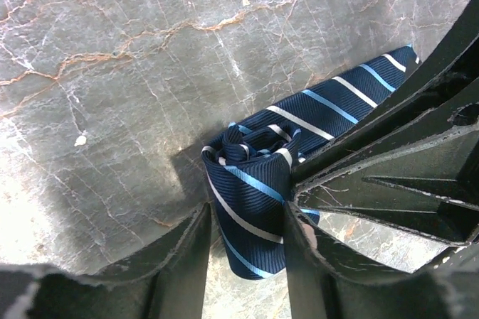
Prompt: How far is the doubled strip at (272, 108) from where the fingertips are? Round it. Say it as you would aloud.
Response: Two inches

